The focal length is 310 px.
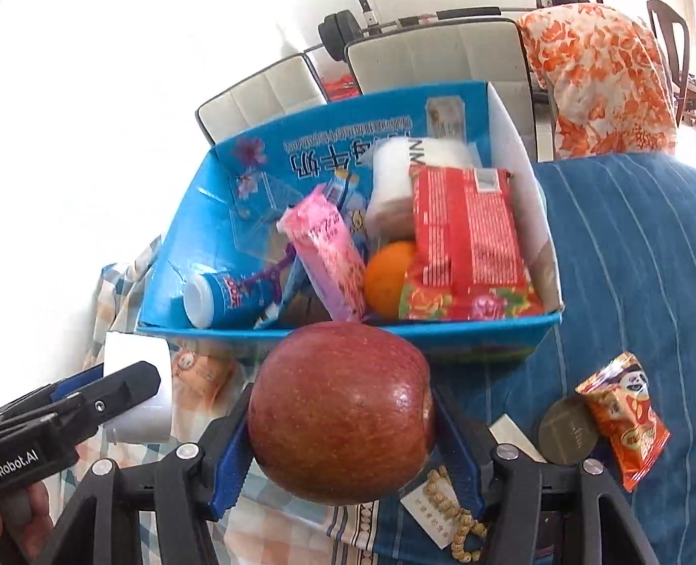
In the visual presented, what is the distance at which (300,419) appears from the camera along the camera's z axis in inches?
3.03

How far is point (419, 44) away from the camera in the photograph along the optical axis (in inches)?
20.56

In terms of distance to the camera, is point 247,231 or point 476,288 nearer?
point 476,288

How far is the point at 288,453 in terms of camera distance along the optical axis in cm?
7.6

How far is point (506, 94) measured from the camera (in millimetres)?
538

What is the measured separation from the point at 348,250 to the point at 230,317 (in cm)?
11.8

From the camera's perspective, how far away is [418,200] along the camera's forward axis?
0.642ft

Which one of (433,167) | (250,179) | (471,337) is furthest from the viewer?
(250,179)

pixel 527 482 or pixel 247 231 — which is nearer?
pixel 527 482

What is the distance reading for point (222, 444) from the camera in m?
0.07

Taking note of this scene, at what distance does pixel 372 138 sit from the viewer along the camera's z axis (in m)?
0.29

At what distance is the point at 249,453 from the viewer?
8.5cm

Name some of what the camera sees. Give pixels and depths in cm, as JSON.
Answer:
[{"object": "orange fruit", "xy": [389, 278], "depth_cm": 19.6}, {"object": "red apple", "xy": [341, 413], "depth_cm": 7.6}]

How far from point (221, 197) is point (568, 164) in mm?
396

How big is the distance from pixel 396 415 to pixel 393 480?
21 millimetres

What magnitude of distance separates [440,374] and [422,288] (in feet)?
0.28

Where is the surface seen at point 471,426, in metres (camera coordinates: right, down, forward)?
(0.036, 0.041, 0.078)

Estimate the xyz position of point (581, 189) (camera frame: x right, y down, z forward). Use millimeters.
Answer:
(233, -99, 240)
